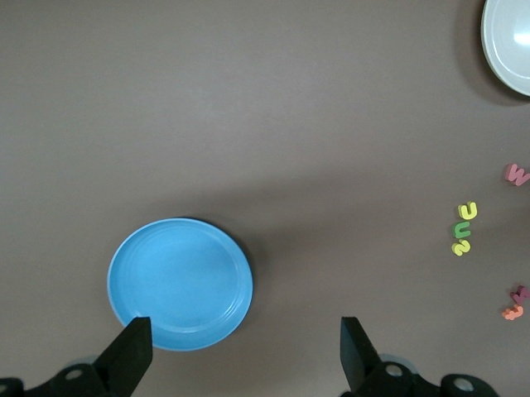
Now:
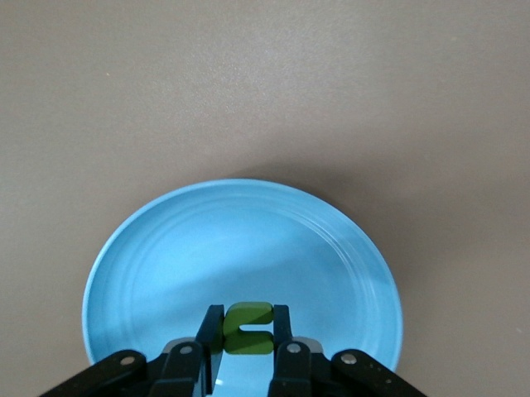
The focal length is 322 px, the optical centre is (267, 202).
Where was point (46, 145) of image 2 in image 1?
[106, 187]
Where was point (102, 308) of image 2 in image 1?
[117, 266]
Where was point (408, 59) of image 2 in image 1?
[273, 182]
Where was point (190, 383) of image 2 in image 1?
on the gripper
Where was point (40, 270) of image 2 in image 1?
[87, 244]
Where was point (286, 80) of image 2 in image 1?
[220, 181]
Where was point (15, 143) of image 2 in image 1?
[91, 184]
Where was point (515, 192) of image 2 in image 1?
[312, 244]
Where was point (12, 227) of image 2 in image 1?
[78, 221]
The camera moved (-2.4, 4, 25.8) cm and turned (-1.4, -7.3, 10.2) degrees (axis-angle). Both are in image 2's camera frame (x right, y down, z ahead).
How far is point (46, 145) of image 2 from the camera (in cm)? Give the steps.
Same point in image 1: (106, 187)
Lens distortion: small
Without the rotation = (106, 187) rotated by (1.4, 7.3, -10.2) degrees = (153, 204)
Parallax in x = 153 - 46 = 107 px
Pixels from centre = 153 - 267 = -114 px
Depth = (focal length · move right - pixels from centre · move ahead) / parallax = (322 · (-2.4) - (-114) · 25.8) / 107 = (-772.8 - (-2941.2)) / 107 = 2168.4 / 107 = 20.3 cm
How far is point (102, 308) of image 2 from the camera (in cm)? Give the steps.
Same point in image 1: (117, 266)
Lens distortion: small
Without the rotation = (117, 266) rotated by (1.4, 7.3, -10.2) degrees = (177, 276)
Parallax in x = 177 - 102 = 75 px
Pixels from centre = 177 - 267 = -90 px
Depth = (focal length · move right - pixels from centre · move ahead) / parallax = (322 · (-2.4) - (-90) · 25.8) / 75 = (-772.8 - (-2322)) / 75 = 1549.2 / 75 = 20.7 cm
